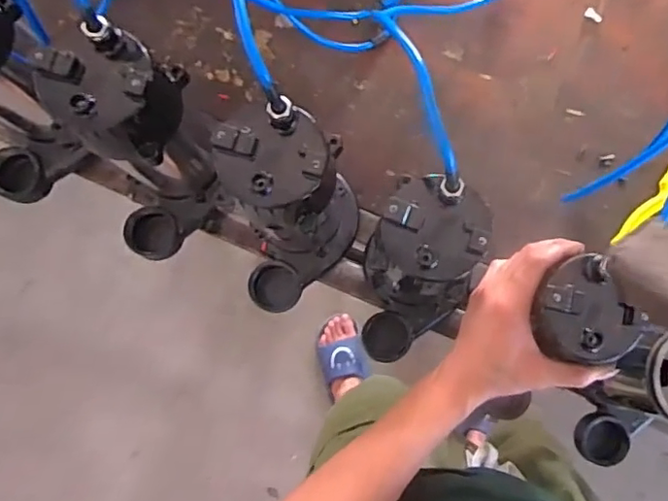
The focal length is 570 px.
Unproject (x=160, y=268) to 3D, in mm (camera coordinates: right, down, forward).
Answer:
(-437, 48, 1556)

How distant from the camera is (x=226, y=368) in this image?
4.985 feet

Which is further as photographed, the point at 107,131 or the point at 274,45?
the point at 274,45

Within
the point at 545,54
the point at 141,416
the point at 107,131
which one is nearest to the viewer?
the point at 107,131

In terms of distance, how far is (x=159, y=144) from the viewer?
50.2 centimetres

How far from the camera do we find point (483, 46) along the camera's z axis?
0.686 meters

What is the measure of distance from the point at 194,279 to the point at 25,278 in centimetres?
39.7

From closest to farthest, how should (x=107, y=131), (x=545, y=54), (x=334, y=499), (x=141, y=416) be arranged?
(x=334, y=499), (x=107, y=131), (x=545, y=54), (x=141, y=416)

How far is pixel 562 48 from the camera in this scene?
67.0cm

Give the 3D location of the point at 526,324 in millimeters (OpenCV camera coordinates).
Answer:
(154, 59, 431)

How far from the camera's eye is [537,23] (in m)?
0.678

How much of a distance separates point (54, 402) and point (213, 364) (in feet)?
1.230

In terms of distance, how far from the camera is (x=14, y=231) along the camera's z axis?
1543mm

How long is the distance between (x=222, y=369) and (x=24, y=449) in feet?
1.630

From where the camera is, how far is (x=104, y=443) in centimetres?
149.1

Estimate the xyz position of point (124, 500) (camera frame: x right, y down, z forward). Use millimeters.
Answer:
(-504, 619, 1480)

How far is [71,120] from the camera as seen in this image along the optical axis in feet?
1.565

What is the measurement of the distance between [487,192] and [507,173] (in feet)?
0.113

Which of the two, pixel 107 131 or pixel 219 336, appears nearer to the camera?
pixel 107 131

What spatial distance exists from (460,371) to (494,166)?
29.9 centimetres

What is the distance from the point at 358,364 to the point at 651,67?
932mm

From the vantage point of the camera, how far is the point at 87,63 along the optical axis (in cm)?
48.0
